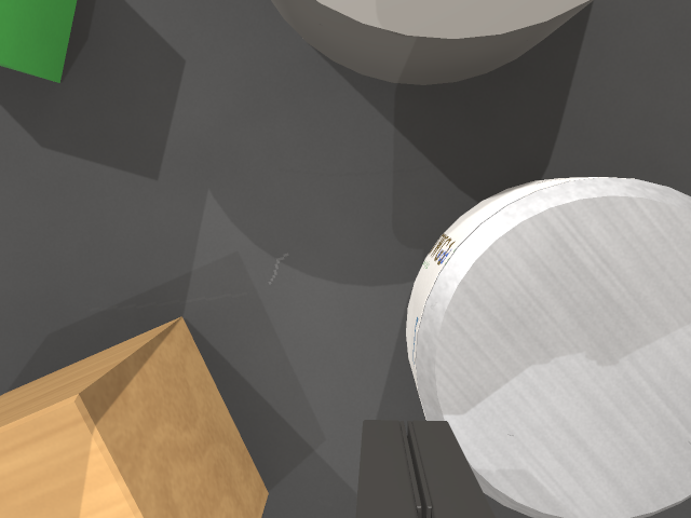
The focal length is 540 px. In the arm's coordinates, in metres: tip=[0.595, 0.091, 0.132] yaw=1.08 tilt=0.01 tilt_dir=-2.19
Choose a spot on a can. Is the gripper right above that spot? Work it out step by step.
Can: at (564, 345)
Spot straight below the gripper: (387, 360)
Error right in the image ≈ 0.038 m
Error up in the image ≈ 0.016 m
Image right, in the arm's axes = (cos(yaw), sin(yaw)) = (cos(1.08), sin(1.08)) = (0.471, 0.882)
Image up, in the arm's axes = (-sin(yaw), cos(yaw)) = (-0.882, 0.471)
Move = error right · image right + error up · image up = 0.038 · (0.471, 0.882) + 0.016 · (-0.882, 0.471) = (0.004, 0.041) m
Goal = tip + move = (0.595, 0.091) + (0.004, 0.041) = (0.599, 0.132) m
Length of the move = √(0.004² + 0.041²) = 0.041 m
Lined up (within 0.02 m)? 0.041 ≥ 0.02, so no
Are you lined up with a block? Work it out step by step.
Block: at (126, 438)
Spot straight below the gripper: (387, 360)
Error right in the image ≈ -0.055 m
Error up in the image ≈ 0.000 m
Image right, in the arm's axes = (cos(yaw), sin(yaw)) = (cos(1.08), sin(1.08)) = (0.471, 0.882)
Image up, in the arm's axes = (-sin(yaw), cos(yaw)) = (-0.882, 0.471)
Move = error right · image right + error up · image up = -0.055 · (0.471, 0.882) + 0.000 · (-0.882, 0.471) = (-0.026, -0.049) m
Goal = tip + move = (0.595, 0.091) + (-0.026, -0.049) = (0.569, 0.042) m
Length of the move = √((-0.026)² + (-0.049)²) = 0.055 m
Lined up (within 0.02 m)? 0.055 ≥ 0.02, so no
